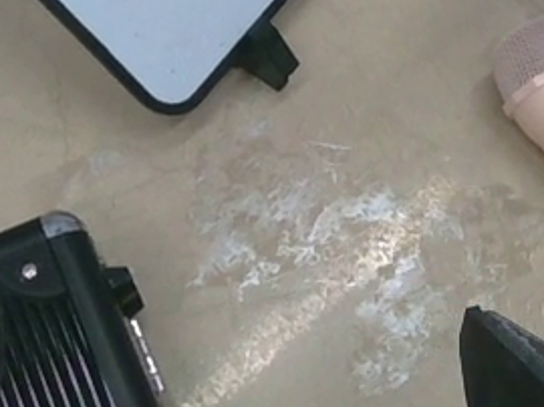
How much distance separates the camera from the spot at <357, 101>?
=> 39.8 cm.
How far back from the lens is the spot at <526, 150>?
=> 39.1 cm.
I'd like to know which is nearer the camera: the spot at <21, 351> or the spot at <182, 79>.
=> The spot at <21, 351>.
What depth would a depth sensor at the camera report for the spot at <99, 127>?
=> 38.8 cm.
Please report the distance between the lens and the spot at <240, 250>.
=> 36.7 cm.
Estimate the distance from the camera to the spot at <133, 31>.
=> 35.3 cm.
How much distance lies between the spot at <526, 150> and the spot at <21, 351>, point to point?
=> 25.6 cm.
